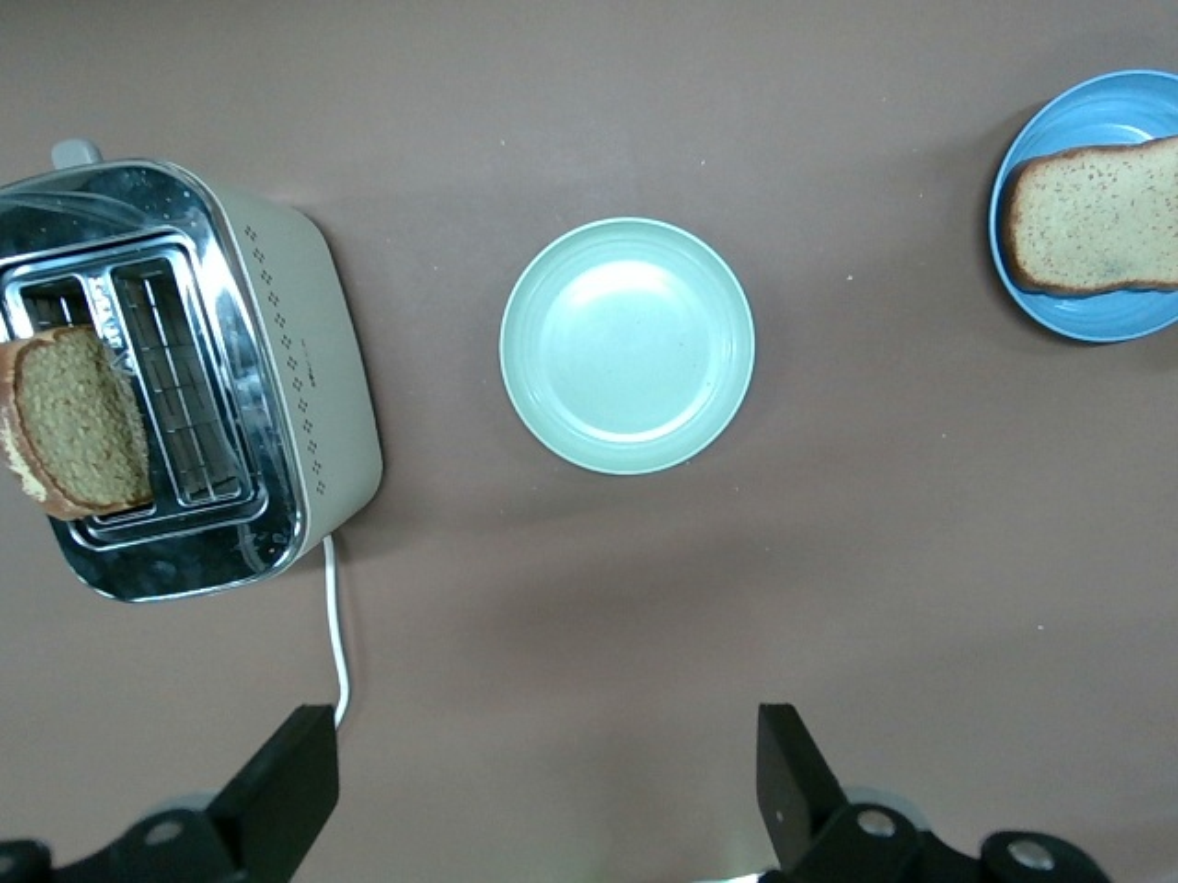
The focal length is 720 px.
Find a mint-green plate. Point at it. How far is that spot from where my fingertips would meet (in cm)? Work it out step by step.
Where the fingertips would meet: at (550, 718), depth ≈ 16.4 cm
Mint-green plate: at (628, 321), depth ≈ 57.0 cm
Forward = object depth - fingertip depth = 57.0 - 16.4 = 40.6 cm
Right of the fingertips ≈ 3.7 cm
Down from the fingertips ≈ -16.5 cm
Distance = √(forward² + right² + down²) = √(40.6² + 3.7² + (-16.5)²) = 44.0 cm
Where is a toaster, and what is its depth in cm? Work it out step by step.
Position in the image: (207, 284)
Opposite edges: (131, 160), (243, 583)
Size in pixels = √((243 - 131)² + (583 - 160)²) = 438 px
Physical size ≈ 24.3 cm
Depth = focal length · physical size / size in pixels = 720 · 24.3 / 438 = 39.9 cm
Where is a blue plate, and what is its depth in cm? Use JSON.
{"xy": [1127, 105], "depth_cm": 54.1}
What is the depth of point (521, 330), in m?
0.56
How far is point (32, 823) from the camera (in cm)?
65.2
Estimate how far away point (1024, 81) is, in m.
0.55
